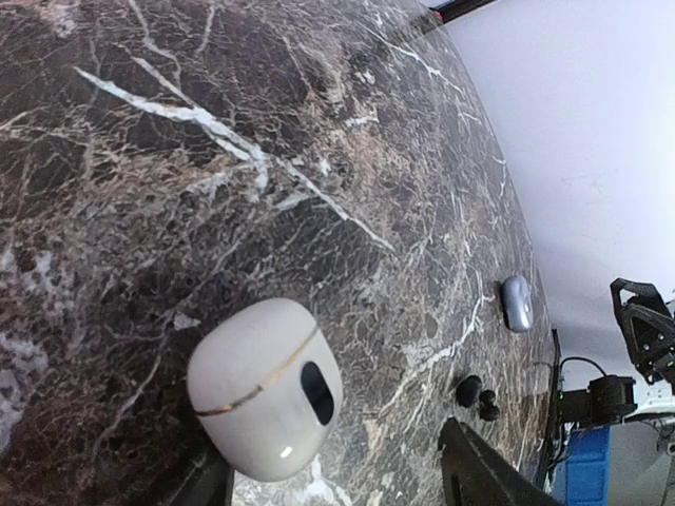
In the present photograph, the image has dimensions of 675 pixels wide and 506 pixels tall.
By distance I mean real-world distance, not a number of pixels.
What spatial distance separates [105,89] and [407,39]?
0.34 m

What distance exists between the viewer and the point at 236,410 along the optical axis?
76mm

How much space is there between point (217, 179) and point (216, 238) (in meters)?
0.02

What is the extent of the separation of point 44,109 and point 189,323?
77 millimetres

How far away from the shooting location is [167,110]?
108 mm

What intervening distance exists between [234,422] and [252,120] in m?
0.11

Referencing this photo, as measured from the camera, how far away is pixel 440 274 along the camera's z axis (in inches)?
9.46

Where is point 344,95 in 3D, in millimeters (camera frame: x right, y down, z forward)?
(9, -93, 198)

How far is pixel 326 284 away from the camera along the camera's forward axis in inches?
5.91

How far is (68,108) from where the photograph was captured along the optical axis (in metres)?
0.08

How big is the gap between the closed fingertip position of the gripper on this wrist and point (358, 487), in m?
0.07

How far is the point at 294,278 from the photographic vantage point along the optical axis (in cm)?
13.7

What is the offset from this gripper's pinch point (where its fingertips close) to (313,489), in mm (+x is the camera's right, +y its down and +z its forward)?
(-8, 35, 25)

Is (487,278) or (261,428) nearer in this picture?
(261,428)

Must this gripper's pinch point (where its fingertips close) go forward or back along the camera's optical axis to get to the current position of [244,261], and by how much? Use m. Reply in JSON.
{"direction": "forward", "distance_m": 0.029}

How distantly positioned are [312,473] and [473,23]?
77.5 cm

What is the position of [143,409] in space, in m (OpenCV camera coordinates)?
(-0.050, 0.042, 0.083)

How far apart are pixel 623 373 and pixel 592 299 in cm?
22.5

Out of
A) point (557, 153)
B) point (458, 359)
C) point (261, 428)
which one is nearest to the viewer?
point (261, 428)

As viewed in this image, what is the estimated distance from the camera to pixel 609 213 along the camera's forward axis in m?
0.56

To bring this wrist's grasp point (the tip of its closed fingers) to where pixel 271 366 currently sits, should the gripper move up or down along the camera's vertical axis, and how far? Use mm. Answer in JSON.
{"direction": "up", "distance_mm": 26}

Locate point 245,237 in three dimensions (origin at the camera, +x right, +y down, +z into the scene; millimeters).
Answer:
(-29, -6, 123)

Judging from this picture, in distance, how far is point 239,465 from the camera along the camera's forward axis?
0.08 metres

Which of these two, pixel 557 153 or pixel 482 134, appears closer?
pixel 482 134

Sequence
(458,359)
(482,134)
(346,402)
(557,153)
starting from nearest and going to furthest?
(346,402)
(458,359)
(482,134)
(557,153)

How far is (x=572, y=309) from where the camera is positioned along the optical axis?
2.191 feet

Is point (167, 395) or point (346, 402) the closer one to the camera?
point (167, 395)
